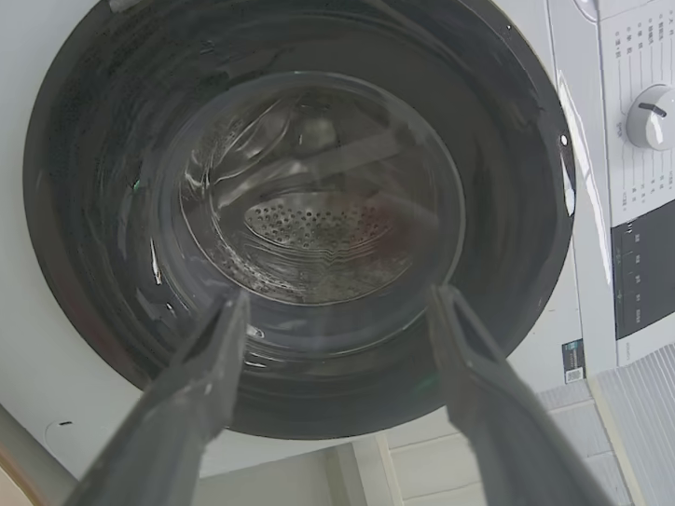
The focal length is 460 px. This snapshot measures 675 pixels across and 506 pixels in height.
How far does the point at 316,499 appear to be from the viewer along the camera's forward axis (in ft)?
5.001

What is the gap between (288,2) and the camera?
0.343 meters

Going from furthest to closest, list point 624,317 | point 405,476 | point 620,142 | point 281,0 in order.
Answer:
point 405,476 > point 624,317 > point 620,142 > point 281,0

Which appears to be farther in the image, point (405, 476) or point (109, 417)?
point (405, 476)

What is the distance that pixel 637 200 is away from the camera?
458 millimetres

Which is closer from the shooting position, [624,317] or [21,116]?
[21,116]

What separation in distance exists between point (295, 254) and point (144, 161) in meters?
0.190

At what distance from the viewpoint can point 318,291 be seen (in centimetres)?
54.8

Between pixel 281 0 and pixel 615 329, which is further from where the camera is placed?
pixel 615 329

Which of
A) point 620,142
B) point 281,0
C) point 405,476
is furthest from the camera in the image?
point 405,476

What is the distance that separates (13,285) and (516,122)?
0.519 meters

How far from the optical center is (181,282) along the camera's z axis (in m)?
0.498

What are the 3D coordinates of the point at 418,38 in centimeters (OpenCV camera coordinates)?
(6.1, -16.3, 35.4)

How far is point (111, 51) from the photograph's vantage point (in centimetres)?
34.9

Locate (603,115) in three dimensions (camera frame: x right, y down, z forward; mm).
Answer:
(242, -126, 414)

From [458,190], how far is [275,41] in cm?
20.6

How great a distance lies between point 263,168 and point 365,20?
0.184 m

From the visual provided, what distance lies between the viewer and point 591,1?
37.0 centimetres

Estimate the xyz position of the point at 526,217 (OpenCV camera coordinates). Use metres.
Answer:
(0.170, -0.031, 0.411)

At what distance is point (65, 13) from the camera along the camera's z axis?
364 mm

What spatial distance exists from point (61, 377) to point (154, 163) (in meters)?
0.305

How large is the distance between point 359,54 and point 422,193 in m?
0.152

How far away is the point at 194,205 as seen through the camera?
0.487 m
